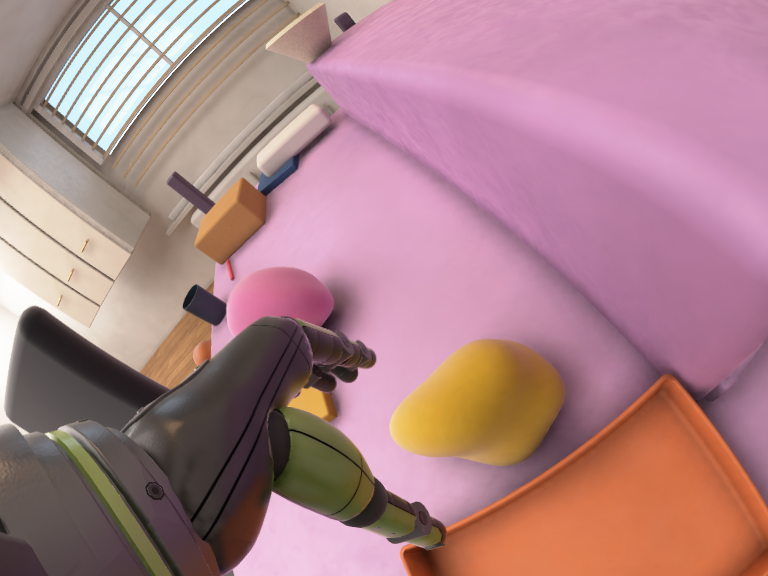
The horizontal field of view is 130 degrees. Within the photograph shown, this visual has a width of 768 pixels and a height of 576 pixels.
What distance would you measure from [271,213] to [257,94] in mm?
2017

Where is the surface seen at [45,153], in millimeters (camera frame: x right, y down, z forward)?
(-2472, -982, 1427)

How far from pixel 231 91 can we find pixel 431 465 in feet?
9.41

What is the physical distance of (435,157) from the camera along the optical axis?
1.639 ft

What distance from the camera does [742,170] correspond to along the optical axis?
0.08m

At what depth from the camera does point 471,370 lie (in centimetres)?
24.9

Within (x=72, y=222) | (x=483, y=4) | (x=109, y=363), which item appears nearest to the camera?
(x=483, y=4)

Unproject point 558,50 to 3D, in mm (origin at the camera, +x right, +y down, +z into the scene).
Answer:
(133, -182, 189)

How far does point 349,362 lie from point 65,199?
101.61 inches

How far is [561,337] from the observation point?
32.7cm

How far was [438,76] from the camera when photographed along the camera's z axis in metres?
0.28

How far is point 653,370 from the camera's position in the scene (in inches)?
9.80

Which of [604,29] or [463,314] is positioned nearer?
[604,29]

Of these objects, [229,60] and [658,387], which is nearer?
[658,387]

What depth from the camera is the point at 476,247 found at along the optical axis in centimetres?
45.7

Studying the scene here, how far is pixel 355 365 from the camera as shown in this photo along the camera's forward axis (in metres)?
0.20

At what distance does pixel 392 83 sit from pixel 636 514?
0.54 m

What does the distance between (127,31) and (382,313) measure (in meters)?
2.84

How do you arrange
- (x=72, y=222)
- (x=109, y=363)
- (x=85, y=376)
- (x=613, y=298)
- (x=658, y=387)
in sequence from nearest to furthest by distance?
1. (x=658, y=387)
2. (x=613, y=298)
3. (x=85, y=376)
4. (x=109, y=363)
5. (x=72, y=222)

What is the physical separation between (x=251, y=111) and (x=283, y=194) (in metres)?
1.97

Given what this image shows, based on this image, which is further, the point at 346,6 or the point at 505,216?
the point at 346,6

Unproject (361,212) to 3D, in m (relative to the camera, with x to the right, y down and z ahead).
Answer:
(-0.045, -0.153, 0.670)

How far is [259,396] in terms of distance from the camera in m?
0.09
